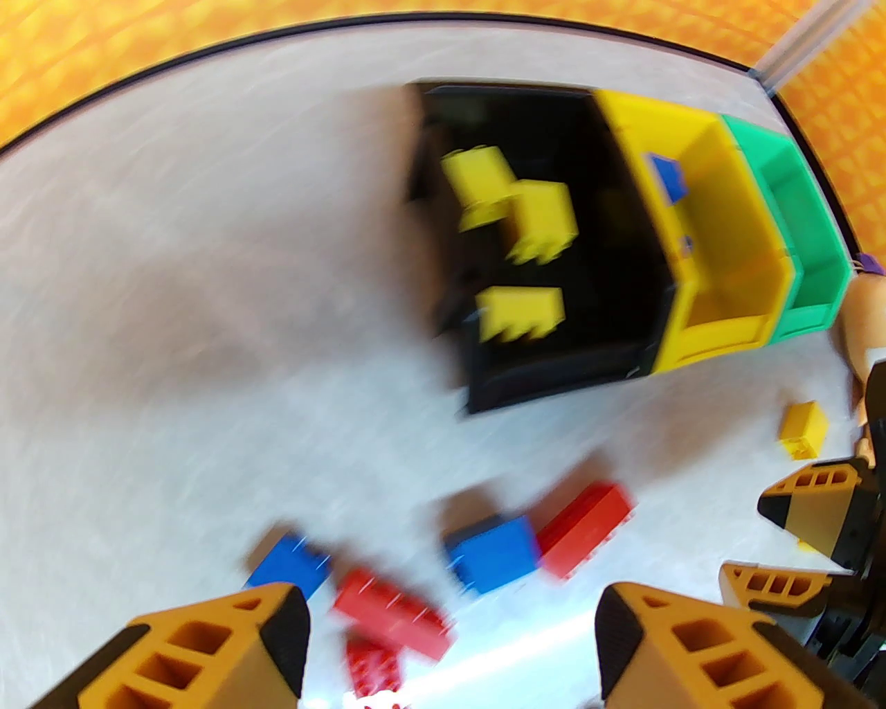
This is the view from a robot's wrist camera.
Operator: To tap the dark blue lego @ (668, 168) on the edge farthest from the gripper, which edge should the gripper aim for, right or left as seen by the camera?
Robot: right
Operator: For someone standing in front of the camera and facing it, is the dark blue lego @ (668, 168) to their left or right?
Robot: left
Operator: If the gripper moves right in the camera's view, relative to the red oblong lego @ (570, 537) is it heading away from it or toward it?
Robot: toward it
